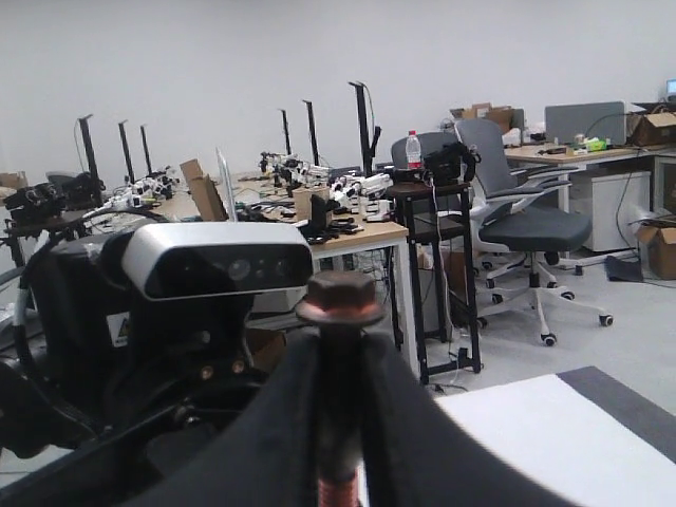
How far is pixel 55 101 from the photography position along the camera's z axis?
389.7cm

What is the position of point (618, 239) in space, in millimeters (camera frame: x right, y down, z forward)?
(1846, 58, 3434)

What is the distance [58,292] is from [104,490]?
0.105m

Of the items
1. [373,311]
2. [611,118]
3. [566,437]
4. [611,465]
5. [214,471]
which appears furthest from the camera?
[611,118]

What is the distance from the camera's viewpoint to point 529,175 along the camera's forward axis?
3.137 meters

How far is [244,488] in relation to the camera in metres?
0.063

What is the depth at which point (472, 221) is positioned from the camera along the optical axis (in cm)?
248.3

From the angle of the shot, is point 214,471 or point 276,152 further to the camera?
point 276,152

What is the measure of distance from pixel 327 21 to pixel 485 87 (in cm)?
142.7

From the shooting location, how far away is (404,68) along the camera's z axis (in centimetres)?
426.4

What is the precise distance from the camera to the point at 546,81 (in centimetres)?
444.7

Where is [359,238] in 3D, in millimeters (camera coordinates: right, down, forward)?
(77, 27, 1818)

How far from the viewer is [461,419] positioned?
715mm

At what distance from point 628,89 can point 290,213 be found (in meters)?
3.724

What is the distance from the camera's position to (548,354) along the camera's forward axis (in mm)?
2322

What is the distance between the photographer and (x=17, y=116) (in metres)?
3.881

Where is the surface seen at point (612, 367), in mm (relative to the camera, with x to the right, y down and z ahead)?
(1130, 563, 2152)

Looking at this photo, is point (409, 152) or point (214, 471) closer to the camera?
point (214, 471)

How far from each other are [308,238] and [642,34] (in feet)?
13.433

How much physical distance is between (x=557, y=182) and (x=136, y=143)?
3028 millimetres

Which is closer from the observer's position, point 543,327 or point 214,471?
point 214,471

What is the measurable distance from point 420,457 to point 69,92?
14.611 feet

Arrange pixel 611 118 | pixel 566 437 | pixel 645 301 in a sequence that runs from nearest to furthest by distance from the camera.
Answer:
pixel 566 437, pixel 645 301, pixel 611 118
